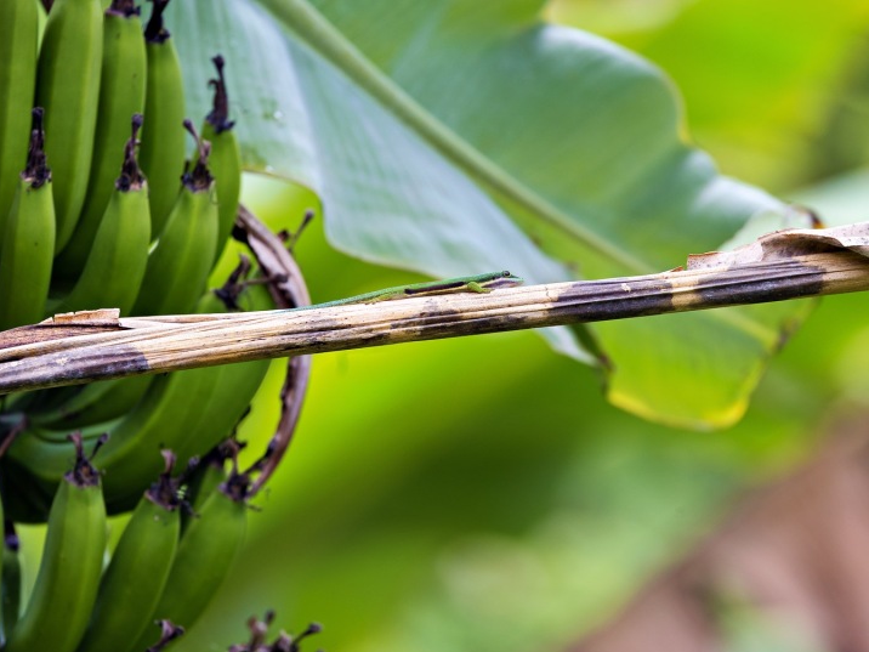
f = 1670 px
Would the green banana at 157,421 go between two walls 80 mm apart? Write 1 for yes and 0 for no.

1

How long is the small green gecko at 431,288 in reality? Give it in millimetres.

97 mm

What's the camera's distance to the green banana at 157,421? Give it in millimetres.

928 mm

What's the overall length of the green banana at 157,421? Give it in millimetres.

144 mm

